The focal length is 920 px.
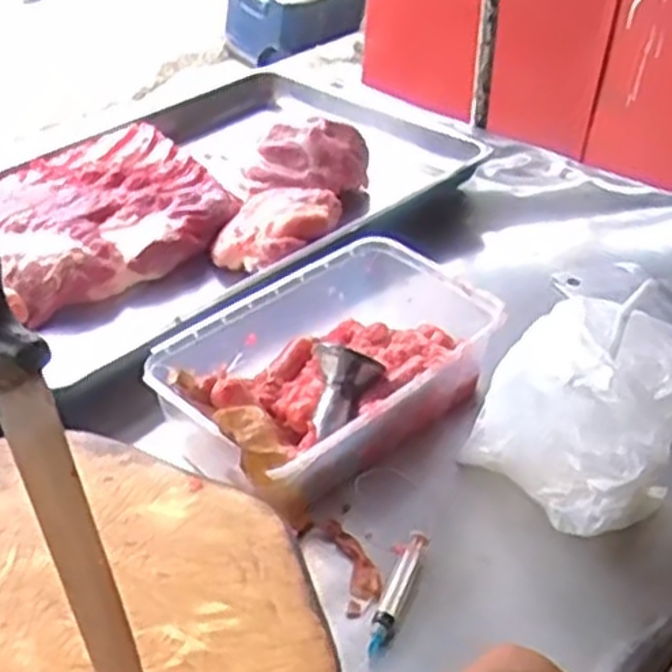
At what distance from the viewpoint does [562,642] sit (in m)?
0.579

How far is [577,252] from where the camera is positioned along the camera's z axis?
36.74 inches

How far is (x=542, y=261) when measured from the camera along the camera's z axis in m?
0.930

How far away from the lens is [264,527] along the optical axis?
1.701ft

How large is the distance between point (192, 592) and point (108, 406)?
0.787 feet

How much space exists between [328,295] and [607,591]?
0.311 m

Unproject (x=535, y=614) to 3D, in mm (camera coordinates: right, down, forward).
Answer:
(124, 174, 593)

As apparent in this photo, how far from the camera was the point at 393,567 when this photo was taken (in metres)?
0.610

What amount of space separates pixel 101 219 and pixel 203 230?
3.99 inches

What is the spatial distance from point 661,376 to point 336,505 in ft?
0.774

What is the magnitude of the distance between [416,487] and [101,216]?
42.3 centimetres

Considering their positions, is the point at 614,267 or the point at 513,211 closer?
the point at 614,267

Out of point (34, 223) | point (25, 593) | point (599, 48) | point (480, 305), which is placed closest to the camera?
point (25, 593)

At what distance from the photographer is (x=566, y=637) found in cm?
58.1

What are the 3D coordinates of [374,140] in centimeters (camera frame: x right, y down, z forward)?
(4.5, -23.0, 107.5)

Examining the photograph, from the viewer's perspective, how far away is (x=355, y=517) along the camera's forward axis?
2.144ft

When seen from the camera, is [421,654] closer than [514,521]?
Yes

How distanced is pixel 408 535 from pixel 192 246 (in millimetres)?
380

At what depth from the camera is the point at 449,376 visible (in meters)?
0.721

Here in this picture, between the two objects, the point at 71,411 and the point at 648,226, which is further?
the point at 648,226

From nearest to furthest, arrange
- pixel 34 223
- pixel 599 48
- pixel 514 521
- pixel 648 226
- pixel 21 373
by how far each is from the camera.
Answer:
pixel 21 373, pixel 514 521, pixel 34 223, pixel 648 226, pixel 599 48

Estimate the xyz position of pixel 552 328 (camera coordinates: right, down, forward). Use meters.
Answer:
(0.140, -0.005, 0.605)

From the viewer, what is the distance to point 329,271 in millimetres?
763
